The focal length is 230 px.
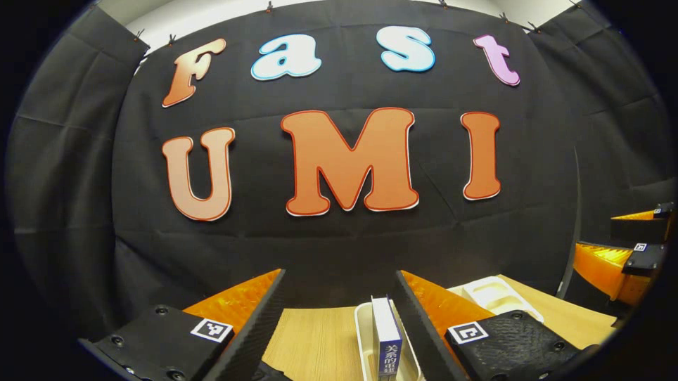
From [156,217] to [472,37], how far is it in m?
1.363

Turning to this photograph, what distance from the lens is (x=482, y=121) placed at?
21.23 inches

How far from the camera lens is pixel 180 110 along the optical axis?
0.577 metres

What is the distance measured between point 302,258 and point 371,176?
0.339 meters

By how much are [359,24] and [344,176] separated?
54.9 centimetres

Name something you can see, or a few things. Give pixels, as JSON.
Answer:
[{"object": "white bookshelf rack", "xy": [363, 356]}]

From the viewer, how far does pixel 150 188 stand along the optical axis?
0.617m

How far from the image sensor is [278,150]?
0.582m

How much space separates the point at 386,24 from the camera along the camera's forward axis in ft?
1.682

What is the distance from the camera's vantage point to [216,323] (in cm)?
6.5

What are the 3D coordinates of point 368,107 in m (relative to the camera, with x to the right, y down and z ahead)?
(0.078, -0.243, 0.545)

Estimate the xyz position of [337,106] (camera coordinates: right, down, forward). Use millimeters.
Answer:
(-3, -249, 550)

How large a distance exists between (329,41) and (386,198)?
548 millimetres

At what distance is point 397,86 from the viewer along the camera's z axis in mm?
536

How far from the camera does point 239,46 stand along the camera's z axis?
21.40 inches
